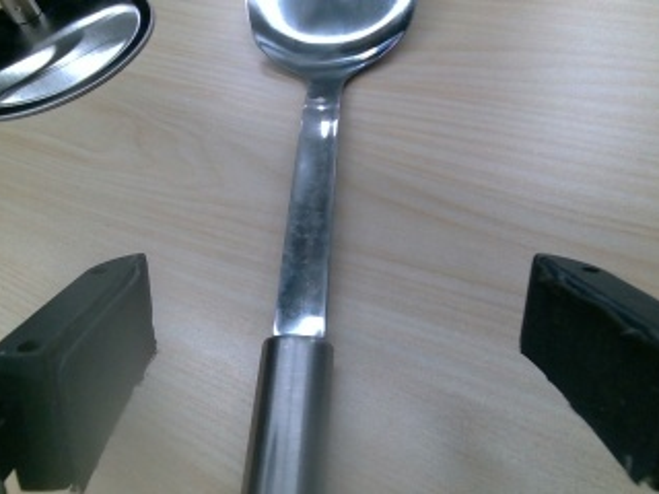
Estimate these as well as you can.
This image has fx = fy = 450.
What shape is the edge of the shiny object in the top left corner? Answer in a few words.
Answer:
Curved, like part of a circle
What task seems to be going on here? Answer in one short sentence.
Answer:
The gripper seems to be lining up to pick up a metal utensil from the table.
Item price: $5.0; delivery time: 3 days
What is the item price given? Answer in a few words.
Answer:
$5.0
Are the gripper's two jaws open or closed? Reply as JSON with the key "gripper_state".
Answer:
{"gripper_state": "open"}
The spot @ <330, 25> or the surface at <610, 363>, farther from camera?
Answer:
spot @ <330, 25>
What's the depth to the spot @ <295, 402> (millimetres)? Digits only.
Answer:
125
